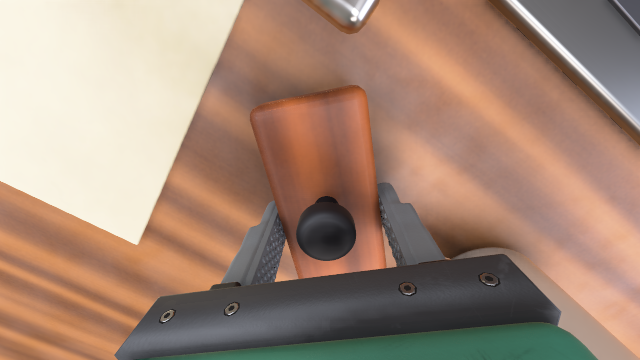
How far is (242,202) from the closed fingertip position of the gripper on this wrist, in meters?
0.069

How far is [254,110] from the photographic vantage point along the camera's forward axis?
12.0cm

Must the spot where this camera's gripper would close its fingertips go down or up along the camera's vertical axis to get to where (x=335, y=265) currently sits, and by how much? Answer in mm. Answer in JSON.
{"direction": "down", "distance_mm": 38}

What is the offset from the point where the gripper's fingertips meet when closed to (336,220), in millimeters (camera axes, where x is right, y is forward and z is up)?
(0, -58, -1)

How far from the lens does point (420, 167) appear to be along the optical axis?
0.549ft

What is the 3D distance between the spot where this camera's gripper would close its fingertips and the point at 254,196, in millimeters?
59

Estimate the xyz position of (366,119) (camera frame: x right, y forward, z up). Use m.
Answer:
(0.023, 0.119, 0.029)

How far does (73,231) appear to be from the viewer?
0.201 meters

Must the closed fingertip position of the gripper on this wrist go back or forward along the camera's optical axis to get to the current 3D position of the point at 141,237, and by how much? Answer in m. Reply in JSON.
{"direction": "forward", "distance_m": 0.037}

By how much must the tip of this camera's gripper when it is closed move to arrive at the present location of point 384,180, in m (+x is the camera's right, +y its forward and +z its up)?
(0.039, 0.009, 0.016)

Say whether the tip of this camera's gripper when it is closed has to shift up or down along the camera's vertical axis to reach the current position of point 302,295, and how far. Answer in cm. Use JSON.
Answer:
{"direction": "down", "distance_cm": 1.7}

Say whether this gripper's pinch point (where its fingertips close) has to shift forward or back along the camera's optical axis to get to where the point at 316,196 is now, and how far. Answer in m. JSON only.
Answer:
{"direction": "back", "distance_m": 0.029}

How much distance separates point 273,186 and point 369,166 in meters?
0.053

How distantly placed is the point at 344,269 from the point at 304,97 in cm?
10.7

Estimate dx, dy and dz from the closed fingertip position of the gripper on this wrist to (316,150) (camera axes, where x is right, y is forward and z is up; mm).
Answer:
(-9, -40, 32)

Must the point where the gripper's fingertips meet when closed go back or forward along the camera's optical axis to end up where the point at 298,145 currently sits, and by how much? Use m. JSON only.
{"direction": "back", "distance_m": 0.040}

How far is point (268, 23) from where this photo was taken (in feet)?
0.446

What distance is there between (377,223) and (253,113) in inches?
3.56

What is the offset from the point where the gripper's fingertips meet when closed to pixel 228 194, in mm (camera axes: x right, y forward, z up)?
(-75, 18, 6)

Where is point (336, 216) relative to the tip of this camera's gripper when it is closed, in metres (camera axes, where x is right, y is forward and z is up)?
(0.000, -0.058, 0.001)
